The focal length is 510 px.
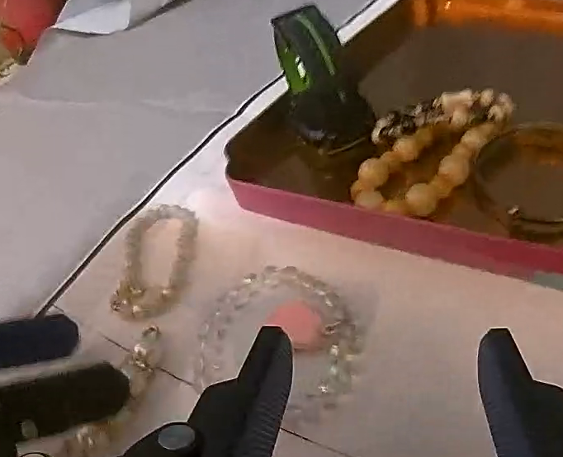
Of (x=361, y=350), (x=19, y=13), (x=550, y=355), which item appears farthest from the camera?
(x=19, y=13)

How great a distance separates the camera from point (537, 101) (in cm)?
24.1

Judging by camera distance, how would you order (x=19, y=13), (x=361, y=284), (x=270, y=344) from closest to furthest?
(x=270, y=344)
(x=361, y=284)
(x=19, y=13)

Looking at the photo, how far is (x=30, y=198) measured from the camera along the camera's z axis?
320mm

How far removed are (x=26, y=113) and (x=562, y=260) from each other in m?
0.497

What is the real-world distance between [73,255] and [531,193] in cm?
22.3

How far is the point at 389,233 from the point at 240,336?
2.62 inches

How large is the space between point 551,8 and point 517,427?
0.340 meters

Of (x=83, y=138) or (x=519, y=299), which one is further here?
(x=83, y=138)

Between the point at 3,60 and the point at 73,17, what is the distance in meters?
0.198

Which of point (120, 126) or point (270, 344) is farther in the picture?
point (120, 126)

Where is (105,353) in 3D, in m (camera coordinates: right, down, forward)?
(-0.073, 0.050, 0.195)

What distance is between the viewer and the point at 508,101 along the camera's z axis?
0.230 m

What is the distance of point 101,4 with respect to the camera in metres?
0.634

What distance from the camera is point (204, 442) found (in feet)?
0.270

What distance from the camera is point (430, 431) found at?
0.437ft

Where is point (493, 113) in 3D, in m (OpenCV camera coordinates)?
(0.099, -0.055, 0.221)

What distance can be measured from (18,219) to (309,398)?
243 millimetres

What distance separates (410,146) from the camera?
22.2 cm

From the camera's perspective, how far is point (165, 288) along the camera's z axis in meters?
0.209

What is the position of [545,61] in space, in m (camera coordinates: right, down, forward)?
(0.161, -0.105, 0.273)

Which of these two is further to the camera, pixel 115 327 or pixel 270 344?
pixel 115 327

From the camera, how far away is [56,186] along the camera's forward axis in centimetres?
31.9
